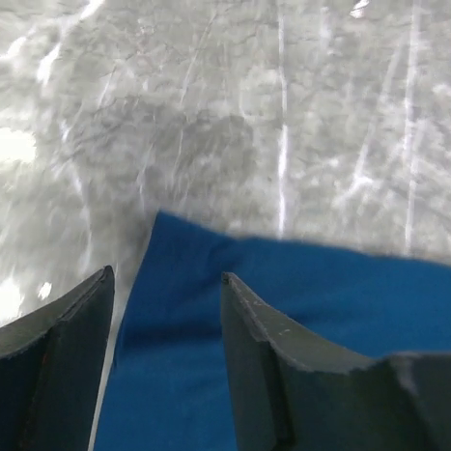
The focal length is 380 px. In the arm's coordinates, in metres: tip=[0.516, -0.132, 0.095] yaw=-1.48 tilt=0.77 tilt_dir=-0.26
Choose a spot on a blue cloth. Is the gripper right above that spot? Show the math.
Blue cloth: at (379, 306)
Where the gripper would land: (131, 243)
Offset right in the picture ≈ 0.178 m
Offset up in the picture ≈ -0.053 m
Picture right, in the arm's axes = (cos(yaw), sin(yaw)) = (cos(-1.48), sin(-1.48)) = (0.091, -0.996)
Picture up, in the arm's axes = (-sin(yaw), cos(yaw)) = (0.996, 0.091)
Move = offset right · picture right + offset up · picture up = 0.178 · (0.091, -0.996) + (-0.053) · (0.996, 0.091) = (-0.037, -0.182) m
New position = tip + move = (0.516, -0.132) + (-0.037, -0.182) = (0.479, -0.314) m
Distance to move = √((-0.037)² + (-0.182)²) = 0.186 m
Lined up (within 0.02 m)? 0.186 ≥ 0.02, so no
